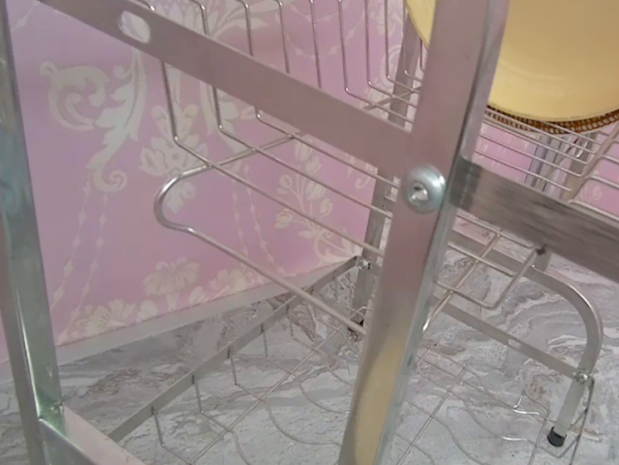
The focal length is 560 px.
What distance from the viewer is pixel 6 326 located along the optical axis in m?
0.268

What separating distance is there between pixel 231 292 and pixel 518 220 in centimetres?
52.4

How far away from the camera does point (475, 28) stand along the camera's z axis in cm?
10.5

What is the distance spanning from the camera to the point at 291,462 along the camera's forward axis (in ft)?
1.486

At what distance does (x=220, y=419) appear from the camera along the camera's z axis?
0.484 m

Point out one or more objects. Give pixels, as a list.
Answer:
- chrome wire rack (425, 189)

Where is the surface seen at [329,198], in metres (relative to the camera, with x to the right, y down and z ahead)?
(0.029, -0.036, 0.660)

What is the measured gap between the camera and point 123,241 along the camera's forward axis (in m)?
0.549

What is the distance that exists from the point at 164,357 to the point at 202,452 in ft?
0.367

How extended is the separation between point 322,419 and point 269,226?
217 millimetres

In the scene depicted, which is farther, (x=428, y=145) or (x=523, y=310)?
(x=523, y=310)

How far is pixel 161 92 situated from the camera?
1.647ft

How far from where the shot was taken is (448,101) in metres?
0.113

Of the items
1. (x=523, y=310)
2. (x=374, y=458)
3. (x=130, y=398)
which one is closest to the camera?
(x=374, y=458)

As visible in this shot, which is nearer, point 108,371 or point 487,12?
point 487,12

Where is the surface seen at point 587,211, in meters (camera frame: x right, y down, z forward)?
(0.062, -0.005, 0.114)

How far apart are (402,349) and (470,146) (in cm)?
5.3

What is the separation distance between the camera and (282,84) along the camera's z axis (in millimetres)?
150
